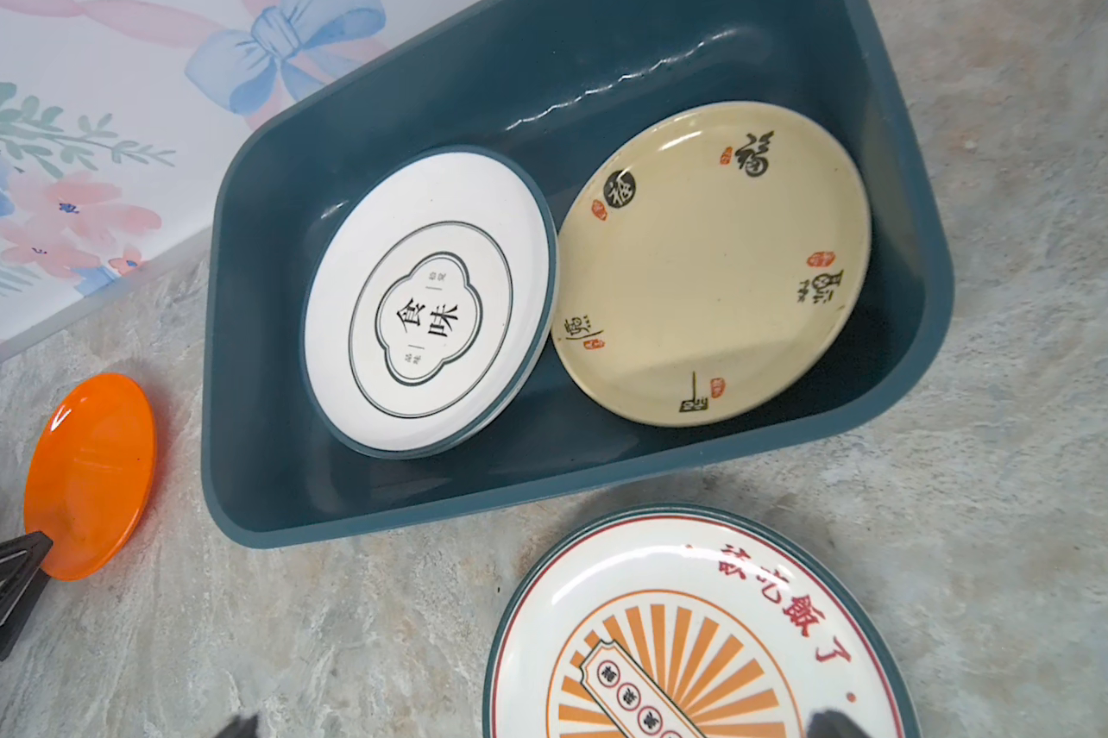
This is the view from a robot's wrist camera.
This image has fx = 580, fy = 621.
> will need to grip the yellow plate @ (716, 227), how wide is it
roughly 5.8 in
> how far the cream plate @ (682, 636) from the orange plate @ (95, 453)
roughly 18.6 in
